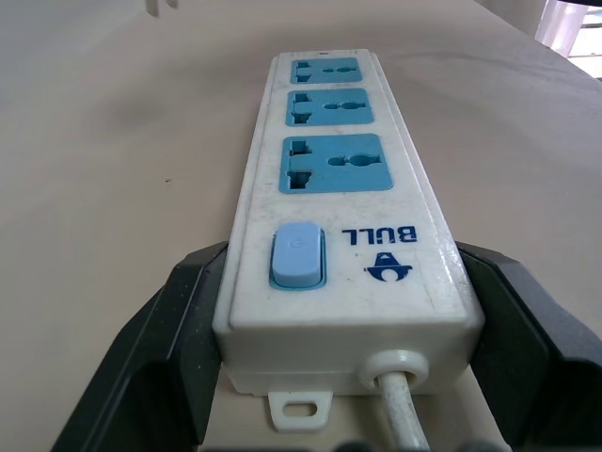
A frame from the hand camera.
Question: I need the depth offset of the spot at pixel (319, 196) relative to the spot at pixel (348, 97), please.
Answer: -0.052 m

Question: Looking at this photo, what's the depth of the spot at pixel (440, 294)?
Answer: 0.078 m

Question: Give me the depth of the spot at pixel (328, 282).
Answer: 0.083 m

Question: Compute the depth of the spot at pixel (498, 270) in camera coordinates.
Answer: 0.075 m

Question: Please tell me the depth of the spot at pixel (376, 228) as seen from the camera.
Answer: 0.095 m

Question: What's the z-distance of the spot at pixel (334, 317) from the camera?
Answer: 0.075 m

